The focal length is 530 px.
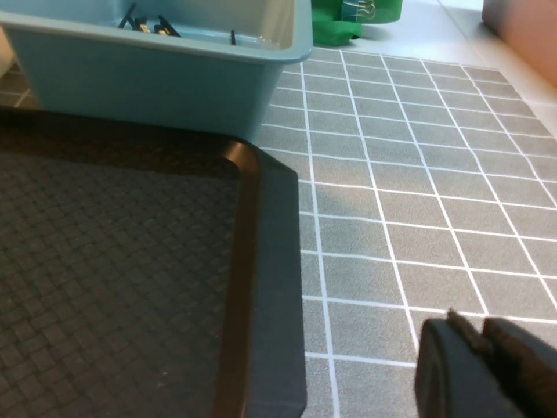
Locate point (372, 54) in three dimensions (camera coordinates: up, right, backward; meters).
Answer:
(0.201, 0.123, -0.693)

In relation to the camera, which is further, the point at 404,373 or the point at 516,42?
the point at 516,42

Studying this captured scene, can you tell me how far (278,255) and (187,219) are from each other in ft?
0.289

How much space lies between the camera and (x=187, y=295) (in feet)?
0.978

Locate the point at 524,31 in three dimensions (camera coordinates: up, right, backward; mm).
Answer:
(252, 350, -760)

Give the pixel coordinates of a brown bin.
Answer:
(548, 46)

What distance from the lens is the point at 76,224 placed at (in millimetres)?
334

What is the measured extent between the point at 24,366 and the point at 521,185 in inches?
16.24

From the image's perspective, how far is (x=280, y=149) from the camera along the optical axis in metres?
0.457

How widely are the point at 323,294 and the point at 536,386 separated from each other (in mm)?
242

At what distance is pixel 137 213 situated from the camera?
35.1 centimetres

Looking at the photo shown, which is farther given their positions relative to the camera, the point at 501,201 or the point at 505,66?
the point at 505,66

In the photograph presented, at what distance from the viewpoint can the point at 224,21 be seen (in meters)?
0.637

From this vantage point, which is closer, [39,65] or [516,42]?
[39,65]

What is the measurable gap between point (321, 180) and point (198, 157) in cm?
10.1

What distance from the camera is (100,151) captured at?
40.6 cm

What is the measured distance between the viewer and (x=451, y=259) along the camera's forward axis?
1.211 feet

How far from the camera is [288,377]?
0.754 feet
